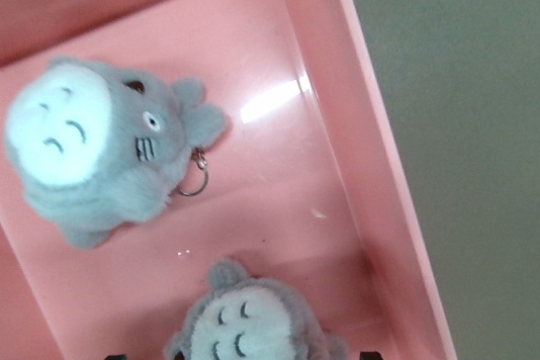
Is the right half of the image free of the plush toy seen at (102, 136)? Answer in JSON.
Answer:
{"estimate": "yes"}
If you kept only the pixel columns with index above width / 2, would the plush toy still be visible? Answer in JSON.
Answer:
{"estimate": "no"}
